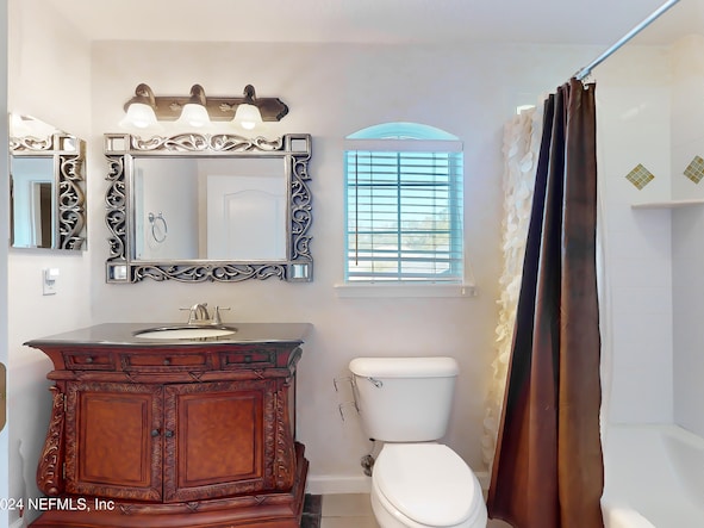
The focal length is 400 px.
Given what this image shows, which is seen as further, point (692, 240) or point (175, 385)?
point (692, 240)

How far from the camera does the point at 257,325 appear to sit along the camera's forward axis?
2.01 metres

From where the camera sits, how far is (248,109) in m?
1.96

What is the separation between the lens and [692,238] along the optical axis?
1.93 metres

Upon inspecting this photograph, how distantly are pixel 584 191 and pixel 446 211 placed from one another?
78 centimetres

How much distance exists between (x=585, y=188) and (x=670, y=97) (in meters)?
1.20

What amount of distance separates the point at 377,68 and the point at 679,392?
227cm

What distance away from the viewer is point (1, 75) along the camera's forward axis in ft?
1.71

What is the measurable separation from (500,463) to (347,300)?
1.01 m

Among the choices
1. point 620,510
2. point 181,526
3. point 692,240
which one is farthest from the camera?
point 692,240

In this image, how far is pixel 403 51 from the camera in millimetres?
2091

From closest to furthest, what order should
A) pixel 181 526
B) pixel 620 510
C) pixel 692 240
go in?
pixel 620 510 < pixel 181 526 < pixel 692 240

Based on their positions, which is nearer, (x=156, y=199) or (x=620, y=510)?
(x=620, y=510)

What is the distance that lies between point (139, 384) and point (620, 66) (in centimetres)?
278

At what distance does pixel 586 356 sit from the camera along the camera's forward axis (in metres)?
1.39

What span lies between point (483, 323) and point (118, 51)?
2343 millimetres

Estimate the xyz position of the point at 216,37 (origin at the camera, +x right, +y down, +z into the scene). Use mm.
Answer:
(-687, -1146, 2047)

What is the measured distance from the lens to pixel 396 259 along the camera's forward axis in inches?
83.6

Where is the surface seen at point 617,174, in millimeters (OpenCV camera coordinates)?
(1392, -468, 2077)

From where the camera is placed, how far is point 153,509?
1.59 meters

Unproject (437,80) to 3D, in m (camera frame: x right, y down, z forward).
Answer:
(0.45, -0.96, 2.10)

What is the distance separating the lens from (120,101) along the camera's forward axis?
2.09 meters

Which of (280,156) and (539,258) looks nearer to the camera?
(539,258)
